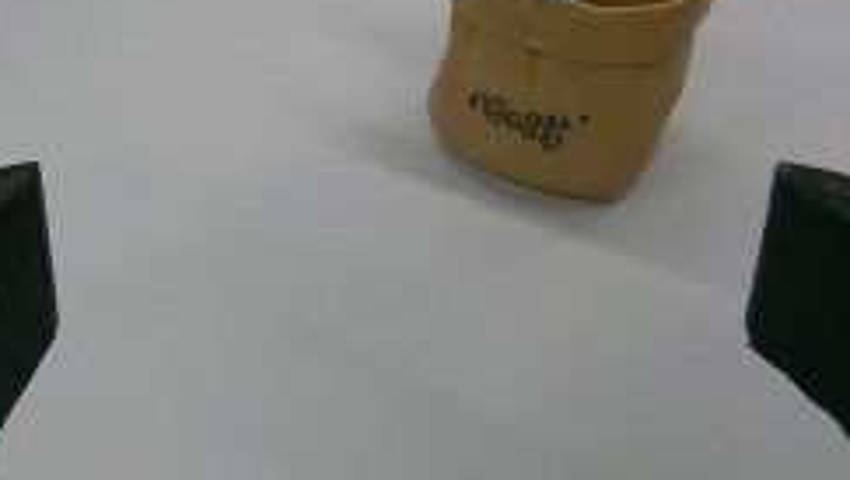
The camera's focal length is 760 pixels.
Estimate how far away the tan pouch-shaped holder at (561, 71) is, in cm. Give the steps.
Real size ~ 7.1 cm
Edges: (453, 8), (685, 75)
Size in the image = sqrt((685 - 453)**2 + (75 - 8)**2) = 241 px
Distance = focal length * real size / size in the image = 760 * 7.1 / 241 = 22.4 cm
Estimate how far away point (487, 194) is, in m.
0.260
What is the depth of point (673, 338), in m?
0.213
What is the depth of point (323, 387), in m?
0.211
